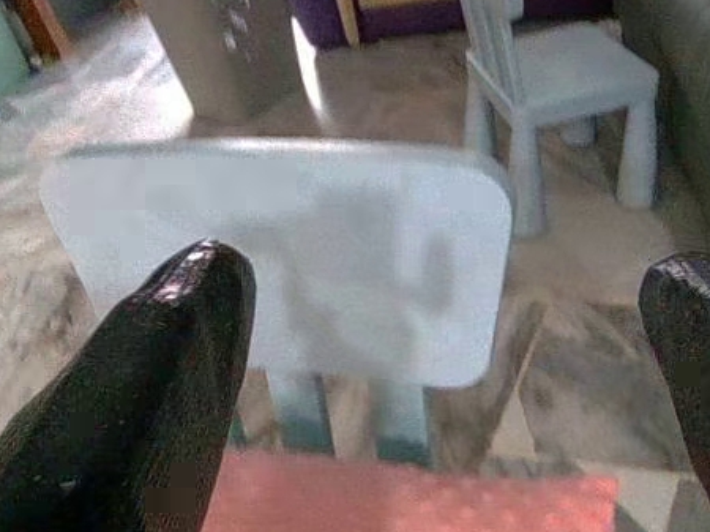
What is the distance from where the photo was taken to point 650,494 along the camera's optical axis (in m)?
0.862

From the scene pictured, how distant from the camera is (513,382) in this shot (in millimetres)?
1030

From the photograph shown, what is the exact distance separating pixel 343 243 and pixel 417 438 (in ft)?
0.609

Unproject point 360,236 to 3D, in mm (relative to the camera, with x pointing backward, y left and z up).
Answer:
(-428, -4, 20)

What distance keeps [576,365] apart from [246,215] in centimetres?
74.8

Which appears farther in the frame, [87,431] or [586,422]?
[586,422]

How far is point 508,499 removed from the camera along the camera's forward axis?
43.0 cm

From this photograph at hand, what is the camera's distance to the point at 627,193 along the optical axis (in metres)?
1.249

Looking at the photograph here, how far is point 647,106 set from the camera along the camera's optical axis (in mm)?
1112

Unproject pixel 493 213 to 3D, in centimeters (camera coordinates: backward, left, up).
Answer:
(-38.5, -8.4, 3.2)

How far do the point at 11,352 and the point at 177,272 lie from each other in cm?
139.9

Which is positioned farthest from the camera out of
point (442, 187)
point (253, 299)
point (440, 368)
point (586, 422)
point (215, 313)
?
point (586, 422)

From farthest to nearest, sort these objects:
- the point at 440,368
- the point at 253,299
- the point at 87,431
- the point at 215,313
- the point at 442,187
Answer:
the point at 440,368 → the point at 442,187 → the point at 253,299 → the point at 215,313 → the point at 87,431

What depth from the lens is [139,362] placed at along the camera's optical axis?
70 millimetres

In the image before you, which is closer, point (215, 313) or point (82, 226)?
point (215, 313)

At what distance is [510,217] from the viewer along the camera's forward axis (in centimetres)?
38.2

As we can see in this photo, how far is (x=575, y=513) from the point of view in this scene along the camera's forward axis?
0.416 meters

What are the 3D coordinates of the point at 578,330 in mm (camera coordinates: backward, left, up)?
(-1076, -380, -110)

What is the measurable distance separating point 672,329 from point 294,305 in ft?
1.324

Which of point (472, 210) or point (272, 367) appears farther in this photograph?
point (272, 367)

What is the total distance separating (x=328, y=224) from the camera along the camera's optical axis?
432mm

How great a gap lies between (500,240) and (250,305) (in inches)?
12.15

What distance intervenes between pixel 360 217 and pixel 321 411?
203mm
